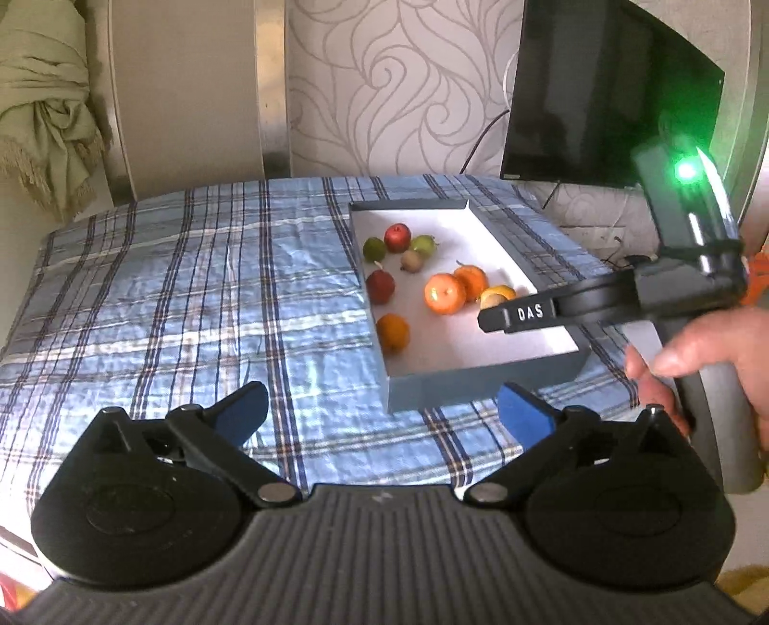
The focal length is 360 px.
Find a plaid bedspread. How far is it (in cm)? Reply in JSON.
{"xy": [153, 306], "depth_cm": 34.8}
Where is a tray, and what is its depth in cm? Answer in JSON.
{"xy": [463, 352], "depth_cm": 31.0}
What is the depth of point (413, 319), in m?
0.34
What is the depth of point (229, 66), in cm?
49.6
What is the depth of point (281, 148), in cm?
61.6
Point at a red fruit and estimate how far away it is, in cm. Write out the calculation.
Position in the image: (380, 285)
Endpoints: (367, 278), (393, 294)
Span in the image = sqrt((393 - 367)^2 + (294 - 278)^2) = 31 px
Physical span: about 2.9 cm
Depth = focal length * physical span / span in the image = 360 * 2.9 / 31 = 33.7 cm
